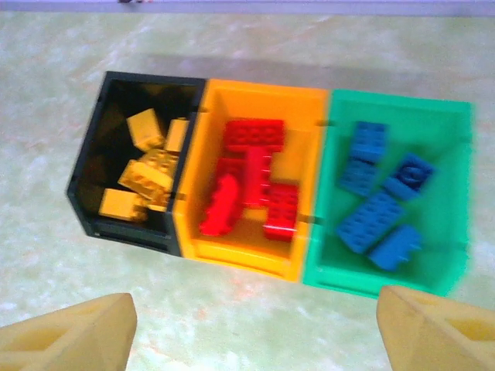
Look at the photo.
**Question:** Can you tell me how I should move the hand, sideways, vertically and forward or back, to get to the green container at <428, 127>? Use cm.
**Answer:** 16.7 cm to the right, 0.4 cm up, 21.0 cm forward.

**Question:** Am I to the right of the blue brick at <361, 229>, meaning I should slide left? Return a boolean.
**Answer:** False

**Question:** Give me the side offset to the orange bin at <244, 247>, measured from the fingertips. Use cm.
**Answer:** 0.7 cm to the left.

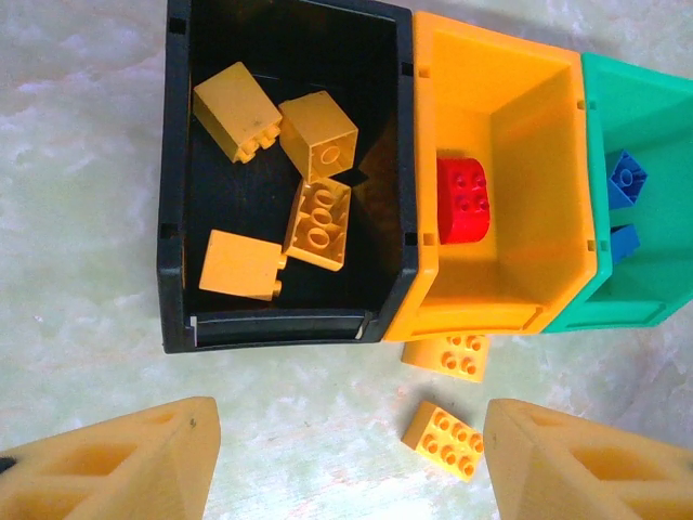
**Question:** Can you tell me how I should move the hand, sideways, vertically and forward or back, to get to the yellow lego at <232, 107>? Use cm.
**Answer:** 6.7 cm to the left, 3.2 cm up, 17.3 cm forward.

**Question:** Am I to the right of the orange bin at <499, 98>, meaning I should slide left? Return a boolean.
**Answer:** False

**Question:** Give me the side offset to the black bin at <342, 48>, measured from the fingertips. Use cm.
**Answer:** 0.7 cm to the left.

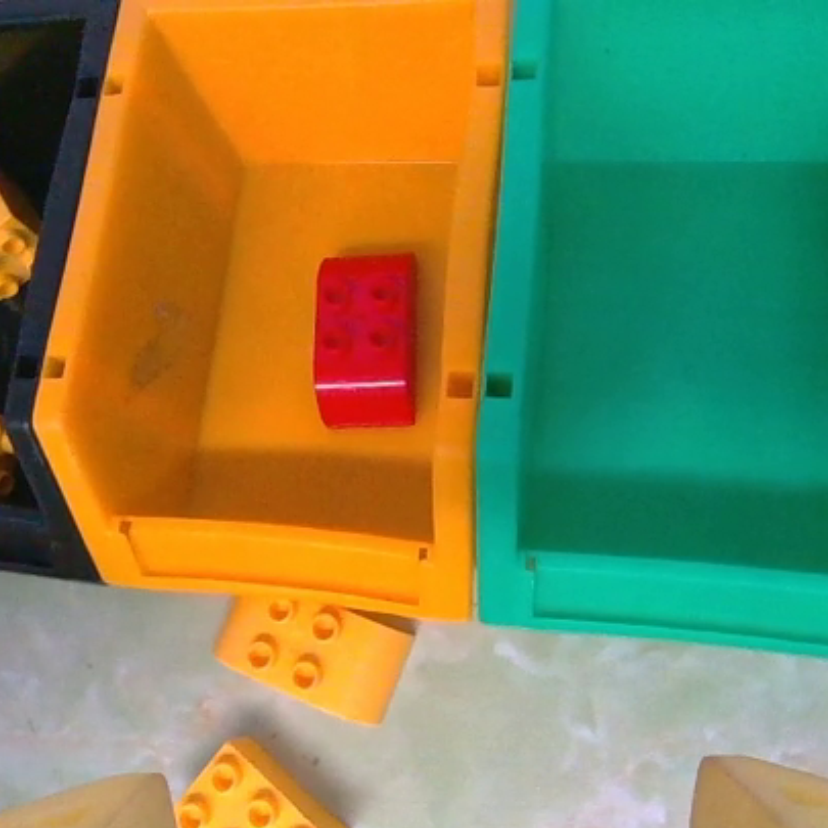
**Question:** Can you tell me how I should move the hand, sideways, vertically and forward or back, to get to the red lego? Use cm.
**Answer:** 2.0 cm to the left, 2.1 cm up, 20.4 cm forward.

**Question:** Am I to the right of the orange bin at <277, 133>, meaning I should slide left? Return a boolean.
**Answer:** True

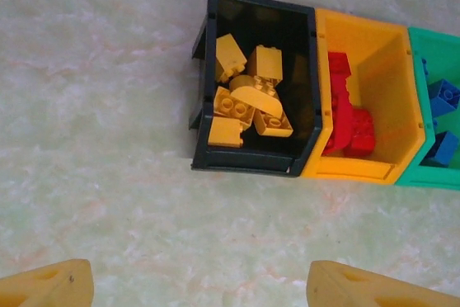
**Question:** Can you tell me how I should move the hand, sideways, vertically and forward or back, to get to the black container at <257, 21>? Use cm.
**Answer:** 6.0 cm to the right, 2.8 cm up, 31.2 cm forward.

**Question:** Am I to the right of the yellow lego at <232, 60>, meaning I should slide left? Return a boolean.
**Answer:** False

